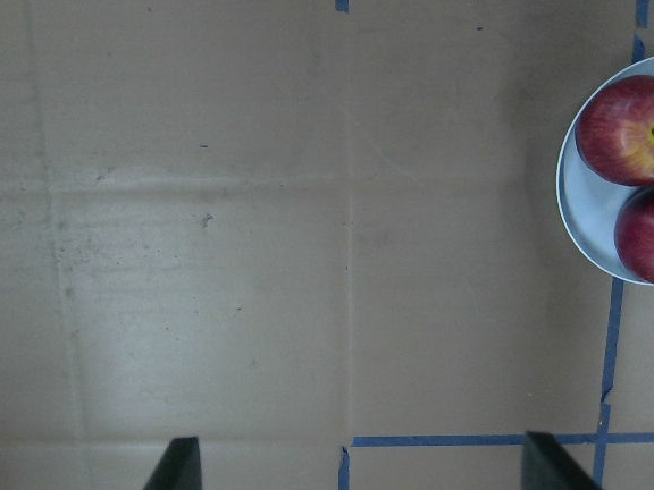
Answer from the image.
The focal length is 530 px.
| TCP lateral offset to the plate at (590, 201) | right: 21.0 centimeters |
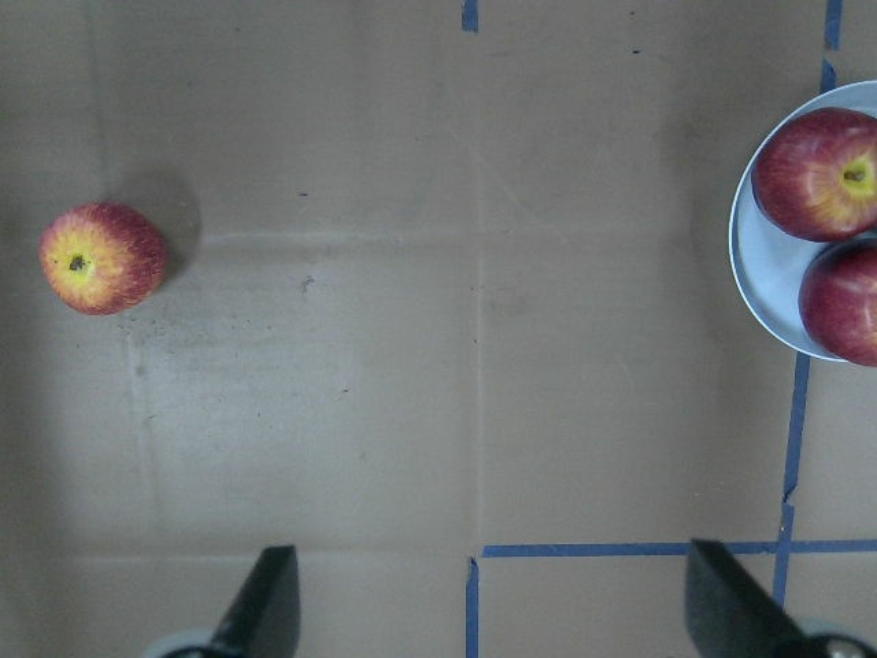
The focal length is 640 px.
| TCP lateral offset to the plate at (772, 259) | right: 21.2 centimeters |
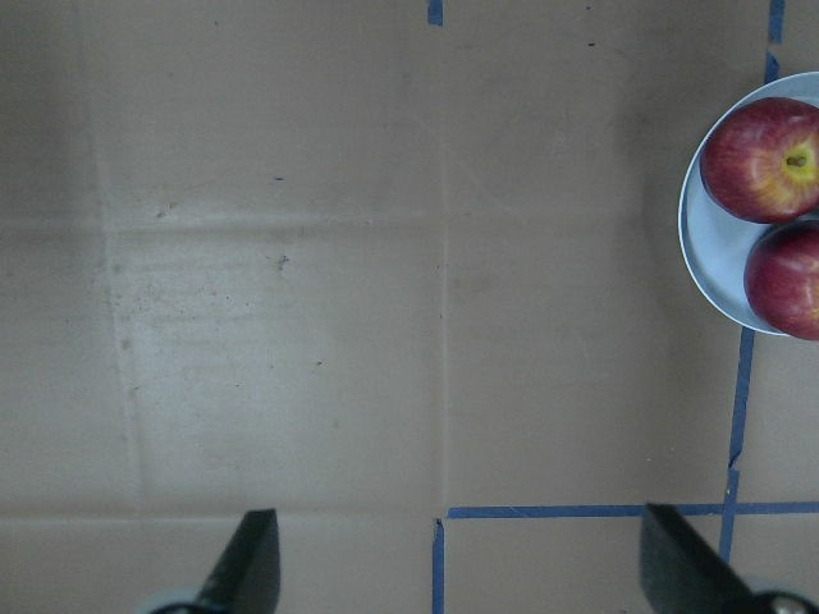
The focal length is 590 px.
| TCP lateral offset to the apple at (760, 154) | right: 19.8 centimeters |
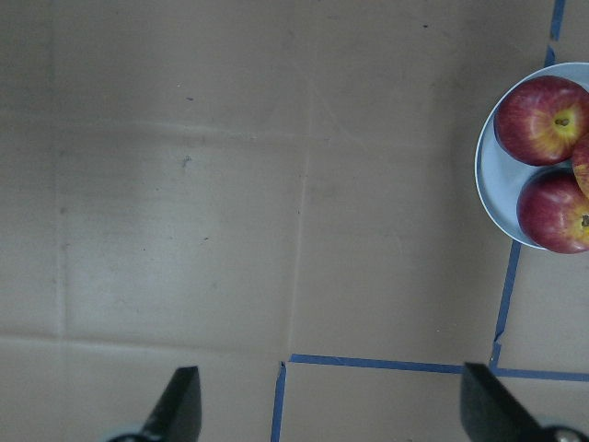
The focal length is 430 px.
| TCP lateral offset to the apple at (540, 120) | right: 19.3 centimeters |
